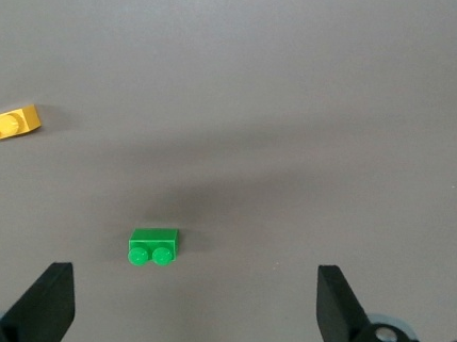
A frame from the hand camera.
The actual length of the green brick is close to 64 mm.
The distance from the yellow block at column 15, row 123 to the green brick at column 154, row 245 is 240 mm.
